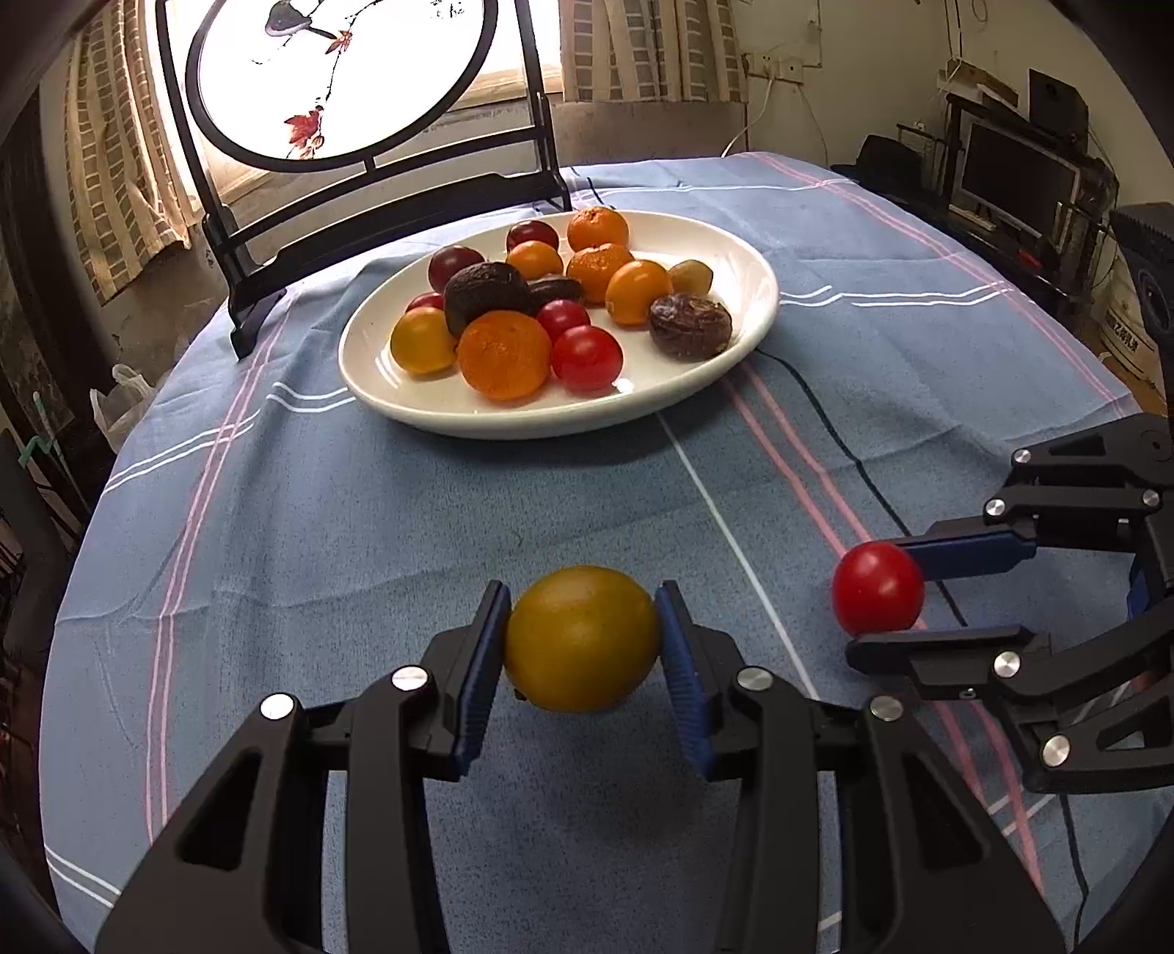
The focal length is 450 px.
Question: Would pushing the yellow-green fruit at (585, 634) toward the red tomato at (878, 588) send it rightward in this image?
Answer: yes

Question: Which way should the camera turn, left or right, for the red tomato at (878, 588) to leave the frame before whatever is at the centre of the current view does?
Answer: left

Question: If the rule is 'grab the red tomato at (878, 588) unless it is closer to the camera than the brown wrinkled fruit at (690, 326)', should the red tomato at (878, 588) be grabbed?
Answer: no

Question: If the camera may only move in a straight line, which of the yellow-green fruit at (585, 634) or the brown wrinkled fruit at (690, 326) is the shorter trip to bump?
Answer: the yellow-green fruit

